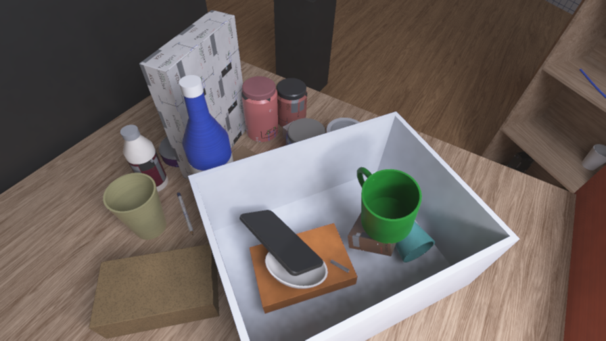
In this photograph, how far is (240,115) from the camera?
0.784 meters

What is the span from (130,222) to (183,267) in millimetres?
128

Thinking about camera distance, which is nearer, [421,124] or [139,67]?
[139,67]

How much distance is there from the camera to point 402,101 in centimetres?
207.0

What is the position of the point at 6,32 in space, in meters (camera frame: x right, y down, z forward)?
(-0.539, -0.250, 0.603)

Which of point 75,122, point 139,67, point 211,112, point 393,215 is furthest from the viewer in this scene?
point 139,67

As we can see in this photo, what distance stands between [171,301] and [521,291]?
601mm

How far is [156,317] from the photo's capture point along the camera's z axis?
499mm

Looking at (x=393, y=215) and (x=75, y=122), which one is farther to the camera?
(x=75, y=122)

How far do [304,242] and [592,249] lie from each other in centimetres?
51.0

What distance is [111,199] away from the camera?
57.7 cm

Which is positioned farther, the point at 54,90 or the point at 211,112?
the point at 54,90

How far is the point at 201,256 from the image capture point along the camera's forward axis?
0.552 metres

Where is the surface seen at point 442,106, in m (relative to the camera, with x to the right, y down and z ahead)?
(0.865, -0.396, 2.054)

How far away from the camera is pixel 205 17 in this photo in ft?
2.028

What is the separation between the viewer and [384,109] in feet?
6.619

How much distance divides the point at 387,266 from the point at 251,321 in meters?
0.261

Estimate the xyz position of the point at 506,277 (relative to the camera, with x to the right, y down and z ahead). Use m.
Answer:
(0.377, 0.198, 0.613)

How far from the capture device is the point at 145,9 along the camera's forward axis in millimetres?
816

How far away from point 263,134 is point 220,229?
252 millimetres

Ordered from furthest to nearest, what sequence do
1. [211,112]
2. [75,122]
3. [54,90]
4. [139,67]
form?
1. [139,67]
2. [75,122]
3. [54,90]
4. [211,112]

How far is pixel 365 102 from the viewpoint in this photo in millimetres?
2053

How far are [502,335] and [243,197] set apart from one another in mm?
497
